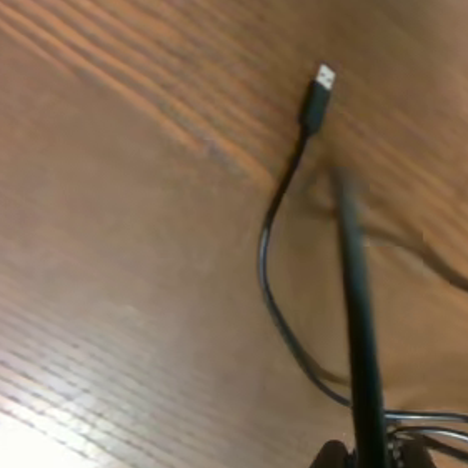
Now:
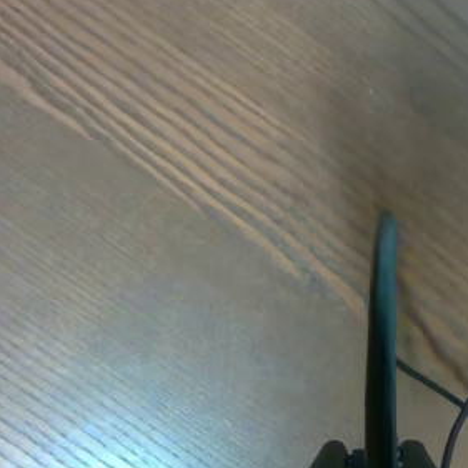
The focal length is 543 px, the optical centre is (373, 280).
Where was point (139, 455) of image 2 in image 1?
[32, 348]
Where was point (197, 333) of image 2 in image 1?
[83, 214]
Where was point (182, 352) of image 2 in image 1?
[68, 235]
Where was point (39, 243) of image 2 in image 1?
out of view
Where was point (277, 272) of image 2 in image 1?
[169, 143]
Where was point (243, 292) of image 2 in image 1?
[133, 167]
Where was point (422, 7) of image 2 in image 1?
out of view
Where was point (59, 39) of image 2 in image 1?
out of view
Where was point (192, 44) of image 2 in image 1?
out of view
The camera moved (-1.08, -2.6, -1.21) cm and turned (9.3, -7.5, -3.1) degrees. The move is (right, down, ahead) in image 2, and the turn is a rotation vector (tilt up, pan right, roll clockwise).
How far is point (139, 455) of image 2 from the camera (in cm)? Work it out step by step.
Match in image 1: (32, 348)
Lens distortion: small
Without the rotation = (32, 348) rotated by (-9.3, 7.5, 3.1) degrees = (110, 416)
Parallax in y = 416 - 455 = -39 px
Pixels from centre = 416 - 280 = 136 px
Depth = (focal length * move down - pixels from centre * move ahead) / parallax = (543 * (-2.6) - 136 * (-1.21)) / (-39) = (-1411.8 - (-164.56)) / (-39) = -1247.24 / (-39) = 32.0 cm
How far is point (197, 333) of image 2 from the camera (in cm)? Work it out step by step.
Match in image 1: (83, 214)
Lens distortion: small
Without the rotation = (83, 214) rotated by (-9.3, 7.5, 3.1) degrees = (172, 291)
Parallax in y = 291 - 333 = -42 px
Pixels from centre = 291 - 280 = 11 px
Depth = (focal length * move down - pixels from centre * move ahead) / parallax = (543 * (-2.6) - 11 * (-1.21)) / (-42) = (-1411.8 - (-13.31)) / (-42) = -1398.49 / (-42) = 33.3 cm
